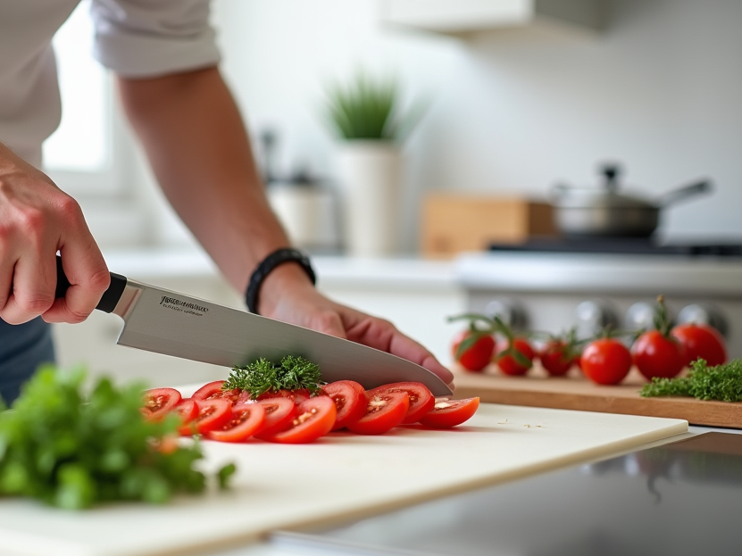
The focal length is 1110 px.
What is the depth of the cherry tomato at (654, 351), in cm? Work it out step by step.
Edge pixels: (631, 352), (685, 352)
True size ≈ 6.3 cm
Size in pixels = 685 - 631 = 54 px
Distance = focal length × true size / size in pixels = 1110 × 6.3 / 54 = 129.5 cm
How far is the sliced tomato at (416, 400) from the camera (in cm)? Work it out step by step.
Edge pixels: (370, 396), (434, 396)
True size ≈ 5.7 cm
Size in pixels = 434 - 370 = 64 px
Distance = focal length × true size / size in pixels = 1110 × 5.7 / 64 = 98.9 cm
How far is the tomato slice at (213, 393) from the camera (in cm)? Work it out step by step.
Edge pixels: (193, 393), (239, 397)
True size ≈ 4.2 cm
Size in pixels = √((239 - 193)² + (397 - 393)²) = 46 px
Distance = focal length × true size / size in pixels = 1110 × 4.2 / 46 = 101.3 cm
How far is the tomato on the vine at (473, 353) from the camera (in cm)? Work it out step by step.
Edge pixels: (451, 351), (494, 351)
True size ≈ 5.2 cm
Size in pixels = 494 - 451 = 43 px
Distance = focal length × true size / size in pixels = 1110 × 5.2 / 43 = 134.2 cm
